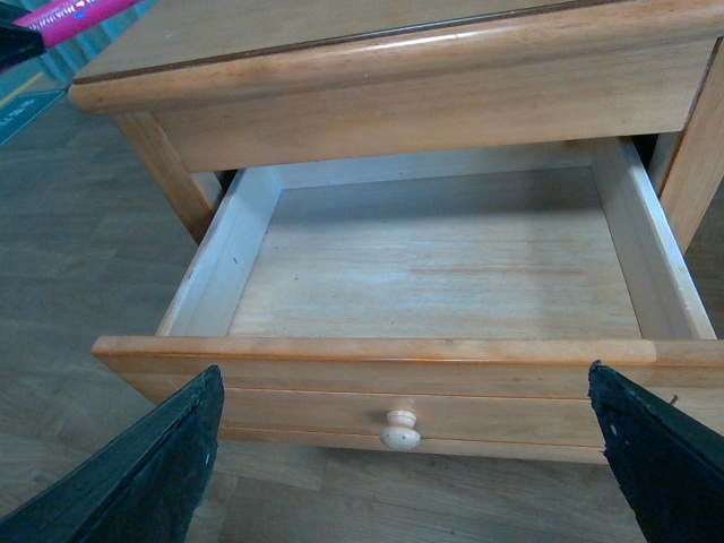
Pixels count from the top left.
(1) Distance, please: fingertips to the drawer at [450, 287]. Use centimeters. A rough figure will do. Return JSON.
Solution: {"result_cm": 29}
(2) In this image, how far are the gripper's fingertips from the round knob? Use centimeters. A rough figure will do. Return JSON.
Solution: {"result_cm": 18}
